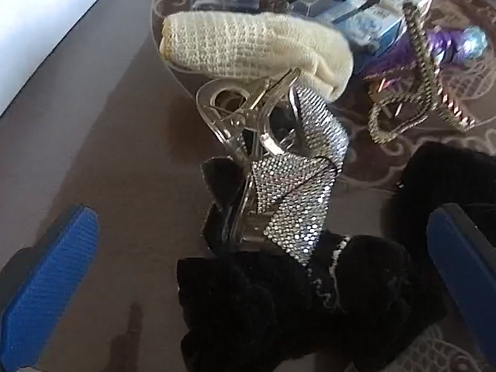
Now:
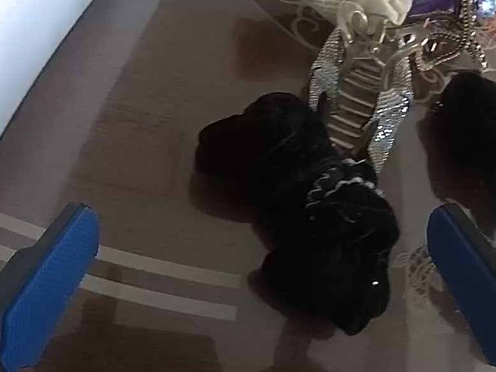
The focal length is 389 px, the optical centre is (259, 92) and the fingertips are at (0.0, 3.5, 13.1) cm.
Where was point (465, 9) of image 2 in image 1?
[424, 69]
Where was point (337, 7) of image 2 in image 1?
[250, 86]
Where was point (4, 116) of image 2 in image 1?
out of view
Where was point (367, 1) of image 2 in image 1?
[287, 76]
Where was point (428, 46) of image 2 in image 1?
[389, 111]
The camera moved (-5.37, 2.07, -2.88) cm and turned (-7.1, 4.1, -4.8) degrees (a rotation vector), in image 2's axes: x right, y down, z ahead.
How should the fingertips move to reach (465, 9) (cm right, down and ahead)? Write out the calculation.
Match in image 1: (424, 69)
Lens distortion: too large to triangulate
Estimated depth: about 22.0 cm
Right of the camera: about 13.2 cm
Down from the camera: about -5.3 cm
Offset = (right, down, depth) - fingertips = (13.2, -5.3, 22.0) - (0.0, 3.5, 13.1) = (13.2, -8.8, 8.9) cm
Between the fingers? no
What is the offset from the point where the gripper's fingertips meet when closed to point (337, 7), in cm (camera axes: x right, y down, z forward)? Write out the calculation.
Match in image 1: (250, 86)
Lens distortion: small
Corrected for the turn = (250, 86) rotated by (7.1, -4.1, 4.8) degrees = (224, 35)
Parallax in x = 224 - 337 = -113 px
Pixels from centre = 224 - 259 = -35 px
Depth = (focal length * move right - pixels from centre * move ahead) / parallax = (389 * (-5.37) - (-35) * (-2.88)) / (-113) = (-2088.93 - 100.8) / (-113) = -2189.73 / (-113) = 19.4 cm
Right of the camera: about 4.0 cm
Down from the camera: about -4.4 cm
Offset = (right, down, depth) - fingertips = (4.0, -4.4, 19.4) - (0.0, 3.5, 13.1) = (4.0, -7.9, 6.3) cm
Between the fingers? no
